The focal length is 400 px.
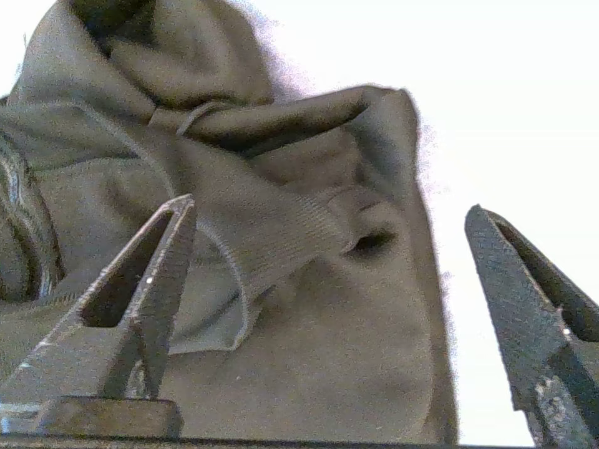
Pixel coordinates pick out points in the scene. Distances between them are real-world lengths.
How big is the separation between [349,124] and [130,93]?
139mm

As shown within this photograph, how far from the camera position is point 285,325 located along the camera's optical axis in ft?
0.868

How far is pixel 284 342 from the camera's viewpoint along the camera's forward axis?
10.39 inches

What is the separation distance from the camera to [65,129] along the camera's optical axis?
24.2 centimetres

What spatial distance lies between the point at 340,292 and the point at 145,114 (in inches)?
6.38

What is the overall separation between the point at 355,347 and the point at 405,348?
31 millimetres

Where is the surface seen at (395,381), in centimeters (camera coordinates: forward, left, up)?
(24.3, -5.8, -9.5)

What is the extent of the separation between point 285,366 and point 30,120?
221 millimetres

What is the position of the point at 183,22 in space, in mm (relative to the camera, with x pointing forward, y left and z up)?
(265, 77, 134)

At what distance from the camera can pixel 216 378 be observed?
0.267m

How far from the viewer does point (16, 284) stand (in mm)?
258

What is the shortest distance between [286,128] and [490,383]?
0.727ft

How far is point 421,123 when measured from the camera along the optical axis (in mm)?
287

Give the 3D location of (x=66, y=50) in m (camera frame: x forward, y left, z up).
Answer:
(0.233, 0.136, 0.102)

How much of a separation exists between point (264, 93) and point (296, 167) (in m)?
0.060

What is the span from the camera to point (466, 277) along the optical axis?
0.279 m

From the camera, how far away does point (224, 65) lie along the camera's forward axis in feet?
0.854

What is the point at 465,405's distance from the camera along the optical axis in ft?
0.901
